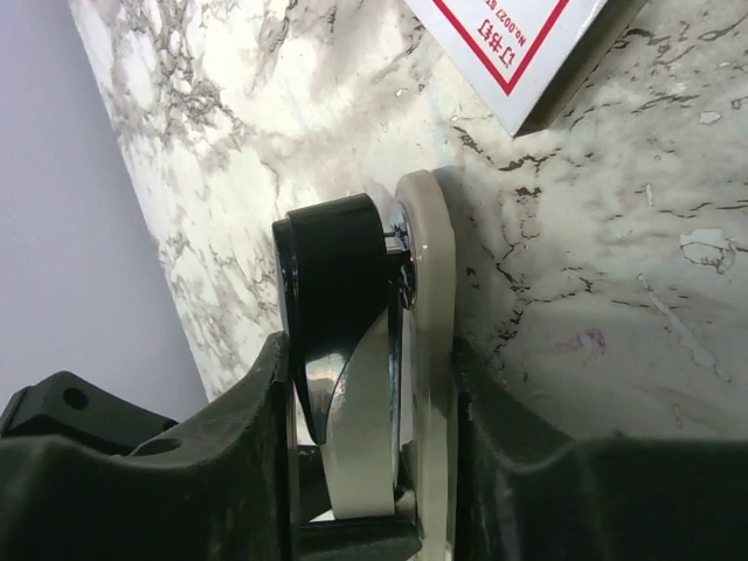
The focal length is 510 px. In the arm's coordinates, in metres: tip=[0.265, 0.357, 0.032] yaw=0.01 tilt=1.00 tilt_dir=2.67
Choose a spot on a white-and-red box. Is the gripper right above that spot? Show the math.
White-and-red box: at (512, 41)
Spot straight below the gripper: (436, 326)
Error right in the image ~ 0.035 m
Error up in the image ~ 0.082 m
Image right, in the arm's axes = (cos(yaw), sin(yaw)) = (cos(0.01), sin(0.01)) = (1.000, 0.010)
Image up, in the arm's axes = (-sin(yaw), cos(yaw)) = (-0.010, 1.000)
Move = error right * image right + error up * image up = 0.035 * (1.000, 0.010) + 0.082 * (-0.010, 1.000) = (0.034, 0.082) m
Goal = tip + move = (0.265, 0.357) + (0.034, 0.082) = (0.299, 0.439) m
Length of the move = sqrt(0.034**2 + 0.082**2) = 0.089 m
Lined up (within 0.02 m)? 0.089 >= 0.02, so no
